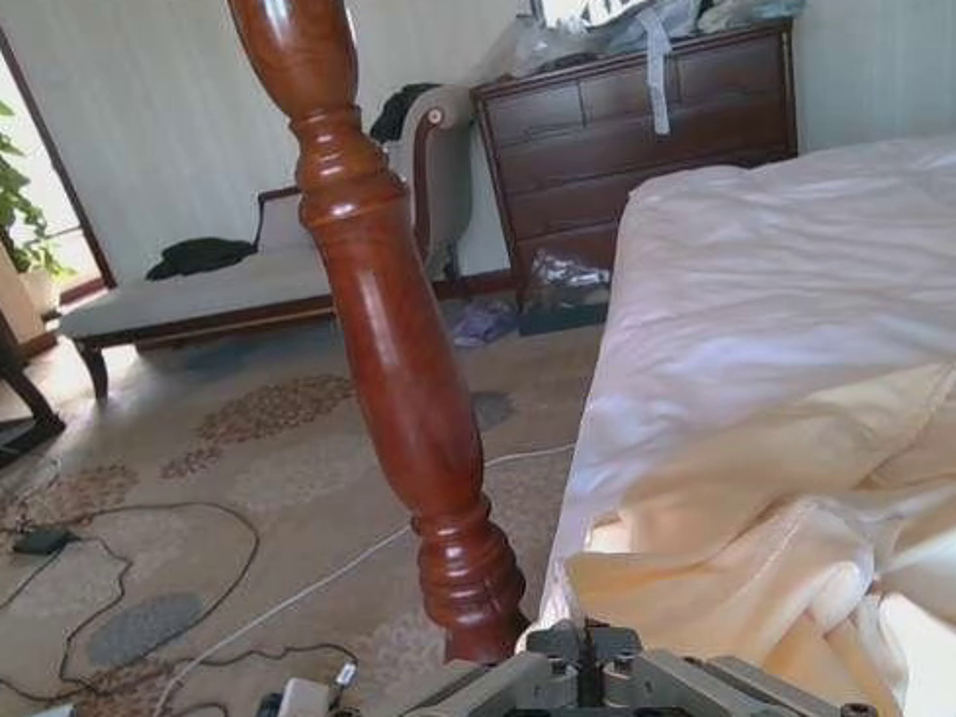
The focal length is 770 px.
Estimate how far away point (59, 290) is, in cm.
516.9
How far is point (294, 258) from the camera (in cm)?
330.9
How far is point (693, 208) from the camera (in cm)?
131.5
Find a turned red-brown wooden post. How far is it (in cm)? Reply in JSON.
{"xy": [294, 26], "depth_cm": 53.0}
